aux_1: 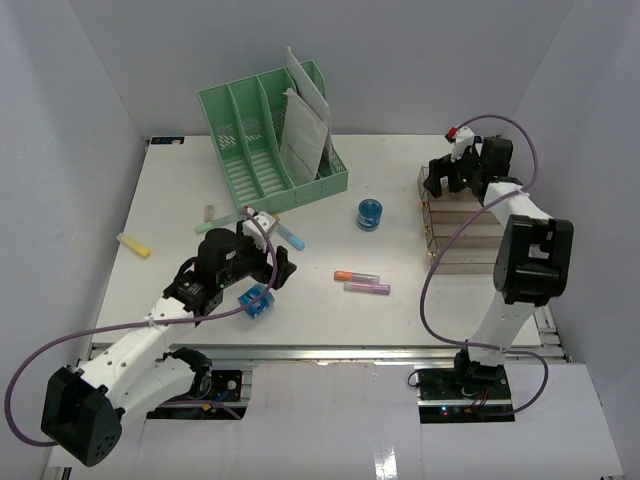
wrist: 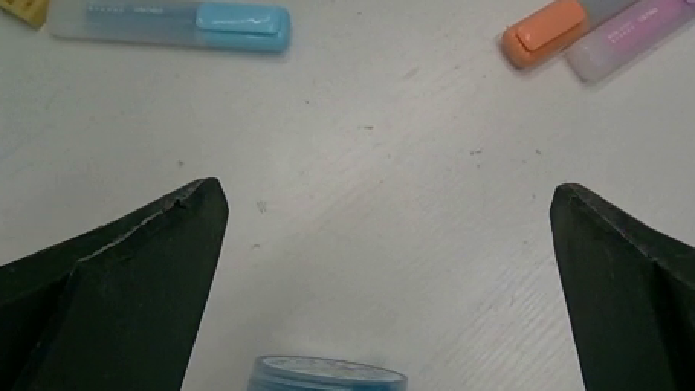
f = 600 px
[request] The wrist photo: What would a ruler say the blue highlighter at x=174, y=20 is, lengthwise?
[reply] 12.1 centimetres.
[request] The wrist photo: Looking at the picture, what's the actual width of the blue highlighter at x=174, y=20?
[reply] 2.4 centimetres.
